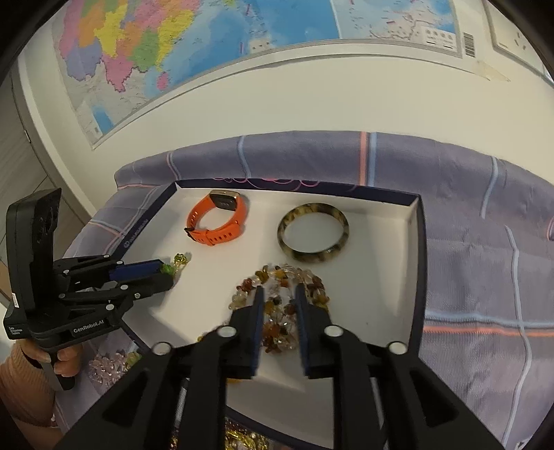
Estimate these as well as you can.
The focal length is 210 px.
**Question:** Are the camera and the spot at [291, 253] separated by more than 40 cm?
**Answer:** no

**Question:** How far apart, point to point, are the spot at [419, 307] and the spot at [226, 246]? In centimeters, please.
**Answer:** About 16.9 cm apart.

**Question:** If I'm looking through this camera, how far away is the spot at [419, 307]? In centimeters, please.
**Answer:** 9.9 cm from the camera.

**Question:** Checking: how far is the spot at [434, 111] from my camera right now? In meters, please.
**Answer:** Maybe 0.152 m.

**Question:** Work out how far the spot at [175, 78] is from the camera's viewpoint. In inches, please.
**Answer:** The camera is 9.1 in from the spot at [175, 78].

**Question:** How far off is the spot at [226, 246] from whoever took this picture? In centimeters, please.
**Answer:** Approximately 20.0 cm.

